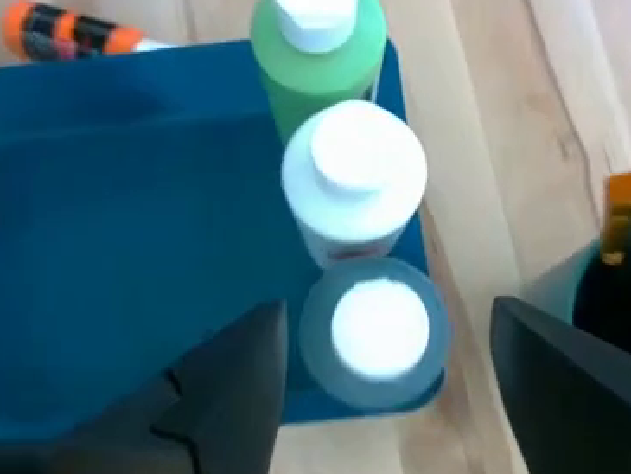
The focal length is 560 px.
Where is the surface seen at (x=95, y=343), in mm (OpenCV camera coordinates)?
(-122, 60, 323)

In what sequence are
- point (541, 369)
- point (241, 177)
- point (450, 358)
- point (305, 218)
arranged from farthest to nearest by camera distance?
point (241, 177)
point (450, 358)
point (305, 218)
point (541, 369)

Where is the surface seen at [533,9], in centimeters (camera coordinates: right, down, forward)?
(13.8, -14.4, 34.6)

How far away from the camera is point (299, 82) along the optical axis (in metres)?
0.198

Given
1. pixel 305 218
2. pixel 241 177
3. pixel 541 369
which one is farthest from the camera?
pixel 241 177

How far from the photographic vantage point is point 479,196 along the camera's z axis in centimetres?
32.7

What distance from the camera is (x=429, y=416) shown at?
0.306 metres

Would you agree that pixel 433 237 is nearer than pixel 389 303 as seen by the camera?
No

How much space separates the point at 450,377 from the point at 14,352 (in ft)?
0.800

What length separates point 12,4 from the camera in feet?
1.078

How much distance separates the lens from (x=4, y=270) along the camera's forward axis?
333 mm

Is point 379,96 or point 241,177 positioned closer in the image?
point 379,96

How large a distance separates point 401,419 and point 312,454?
52mm

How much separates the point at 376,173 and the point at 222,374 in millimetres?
100

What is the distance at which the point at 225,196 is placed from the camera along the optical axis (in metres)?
0.335

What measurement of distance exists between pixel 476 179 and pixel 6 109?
0.880 feet

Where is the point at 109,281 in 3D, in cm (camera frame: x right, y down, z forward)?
(-11.7, 2.5, 32.9)

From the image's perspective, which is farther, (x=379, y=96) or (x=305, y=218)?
(x=379, y=96)

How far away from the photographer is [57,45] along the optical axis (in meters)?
0.324

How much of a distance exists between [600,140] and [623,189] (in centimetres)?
19.3

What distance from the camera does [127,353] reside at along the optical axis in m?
0.321

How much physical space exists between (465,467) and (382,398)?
0.502 ft

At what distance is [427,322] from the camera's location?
0.155 meters
